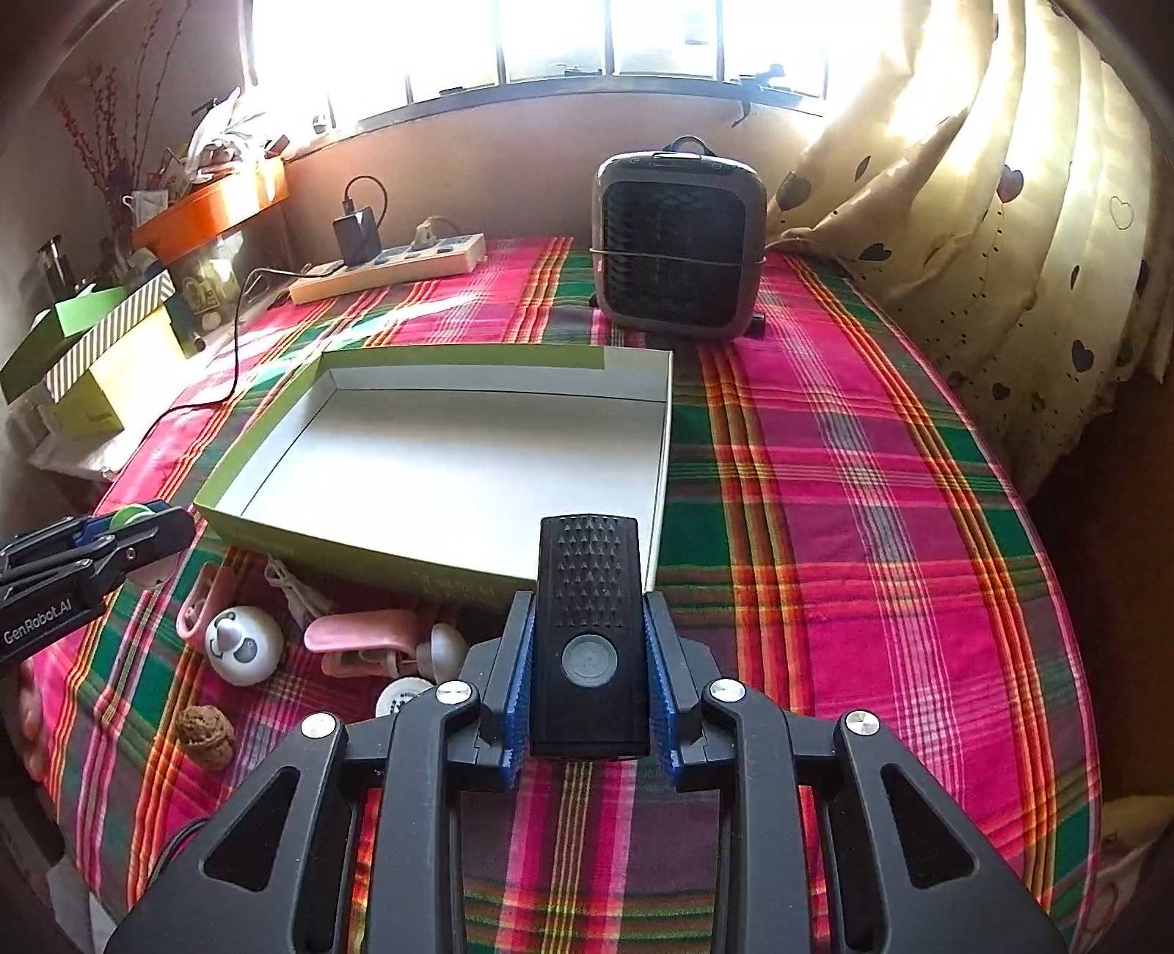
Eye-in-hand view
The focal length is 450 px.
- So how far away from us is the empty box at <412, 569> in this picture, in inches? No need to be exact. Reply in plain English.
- The picture puts the empty box at <412, 569> at a depth of 6 inches.
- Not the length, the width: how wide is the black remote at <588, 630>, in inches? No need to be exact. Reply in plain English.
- Measured across, the black remote at <588, 630> comes to 1 inch.
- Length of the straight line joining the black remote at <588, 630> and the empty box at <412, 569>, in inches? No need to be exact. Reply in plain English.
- Going straight from the black remote at <588, 630> to the empty box at <412, 569> covers 3 inches.
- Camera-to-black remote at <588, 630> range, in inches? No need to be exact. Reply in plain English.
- The estimated depth of the black remote at <588, 630> from the camera is 4 inches.
